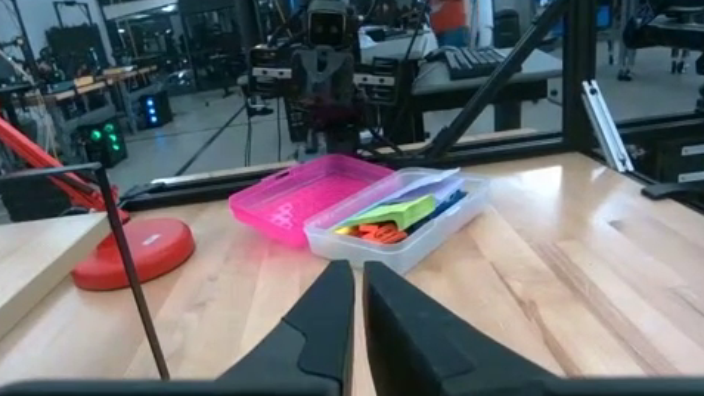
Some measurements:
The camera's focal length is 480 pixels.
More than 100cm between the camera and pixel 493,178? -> nope
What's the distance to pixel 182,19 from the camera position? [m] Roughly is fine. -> 4.77m
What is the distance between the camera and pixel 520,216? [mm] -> 564mm
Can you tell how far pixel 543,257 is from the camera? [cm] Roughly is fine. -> 47cm
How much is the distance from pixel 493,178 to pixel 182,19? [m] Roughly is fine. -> 4.86m
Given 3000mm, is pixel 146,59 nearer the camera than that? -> nope
